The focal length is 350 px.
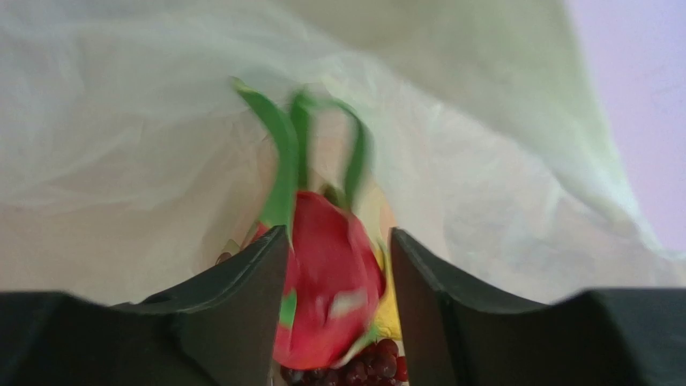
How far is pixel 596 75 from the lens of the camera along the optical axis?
0.359m

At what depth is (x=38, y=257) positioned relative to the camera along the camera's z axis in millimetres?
212

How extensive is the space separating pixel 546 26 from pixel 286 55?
26.9cm

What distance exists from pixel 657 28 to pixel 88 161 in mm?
498

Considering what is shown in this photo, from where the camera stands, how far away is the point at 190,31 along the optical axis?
0.260m

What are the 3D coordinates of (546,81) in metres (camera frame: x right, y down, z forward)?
(0.218, -0.115, 0.358)

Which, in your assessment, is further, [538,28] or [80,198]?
[538,28]

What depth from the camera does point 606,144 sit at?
371 mm

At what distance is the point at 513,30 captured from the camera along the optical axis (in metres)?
0.347

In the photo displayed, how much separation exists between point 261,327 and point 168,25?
249 mm

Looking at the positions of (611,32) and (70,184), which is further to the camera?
(611,32)

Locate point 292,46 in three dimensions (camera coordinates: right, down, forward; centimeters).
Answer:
(-3.8, -12.0, 28.4)

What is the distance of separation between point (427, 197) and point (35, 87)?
0.297 meters

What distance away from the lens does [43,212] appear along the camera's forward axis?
0.709ft

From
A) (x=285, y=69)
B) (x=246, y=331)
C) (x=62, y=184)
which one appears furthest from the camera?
(x=285, y=69)

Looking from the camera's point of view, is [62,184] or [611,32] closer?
[62,184]

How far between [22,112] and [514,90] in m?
0.405

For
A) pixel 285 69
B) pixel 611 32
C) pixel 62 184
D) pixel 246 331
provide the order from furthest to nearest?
pixel 611 32, pixel 285 69, pixel 62 184, pixel 246 331

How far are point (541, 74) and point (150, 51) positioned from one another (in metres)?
0.365

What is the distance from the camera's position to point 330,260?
0.161m

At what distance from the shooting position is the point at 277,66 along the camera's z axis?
0.912 ft

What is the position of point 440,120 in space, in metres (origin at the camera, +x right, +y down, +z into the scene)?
(0.090, -0.062, 0.302)

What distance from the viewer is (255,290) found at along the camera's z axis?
0.301 feet
